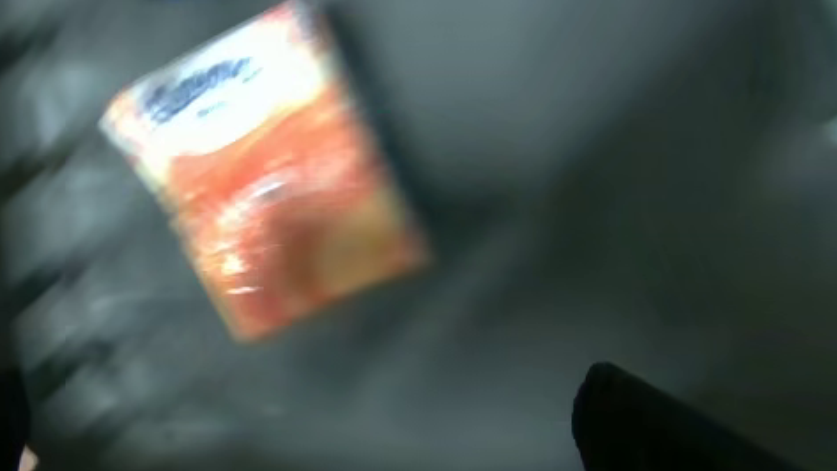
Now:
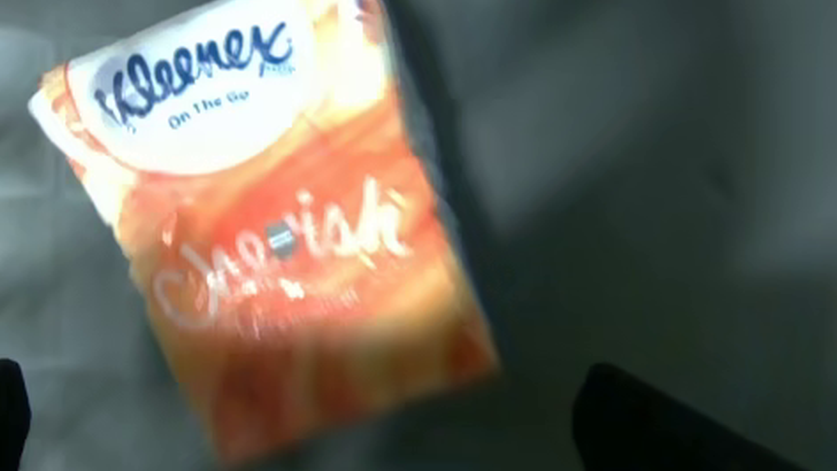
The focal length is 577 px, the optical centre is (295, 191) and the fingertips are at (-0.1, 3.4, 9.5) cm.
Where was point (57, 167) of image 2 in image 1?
[117, 161]
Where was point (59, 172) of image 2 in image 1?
[118, 165]
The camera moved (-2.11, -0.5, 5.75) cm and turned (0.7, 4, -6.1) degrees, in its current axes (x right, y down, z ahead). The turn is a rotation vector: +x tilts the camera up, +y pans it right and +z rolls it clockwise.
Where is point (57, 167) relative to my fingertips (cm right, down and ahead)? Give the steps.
Match in image 1: (117, 161)
Lens distortion: small, but the point shifts too little to triangulate reliably
Depth ~ 11.1 cm
Right of the camera = (x - centre x) * depth / focal length = (57 - 295) * 11.1 / 577 = -4.6 cm
Down from the camera = (y - centre y) * depth / focal length = (167 - 191) * 11.1 / 577 = -0.5 cm
Offset = (right, down, depth) - fingertips = (-4.6, -0.5, 11.1) - (-0.1, 3.4, 9.5) = (-4.5, -3.9, 1.6) cm
Is that point where the fingertips would close? no
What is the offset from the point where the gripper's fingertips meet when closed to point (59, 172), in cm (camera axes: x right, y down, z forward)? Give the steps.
Match in image 1: (118, 165)
Lens distortion: small, but the point shifts too little to triangulate reliably
Depth ~ 11.1 cm
Right of the camera = (x - centre x) * depth / focal length = (59 - 295) * 11.1 / 577 = -4.5 cm
Down from the camera = (y - centre y) * depth / focal length = (172 - 191) * 11.1 / 577 = -0.4 cm
Offset = (right, down, depth) - fingertips = (-4.5, -0.4, 11.1) - (-0.1, 3.4, 9.5) = (-4.4, -3.8, 1.6) cm
Is that point where the fingertips would close? no
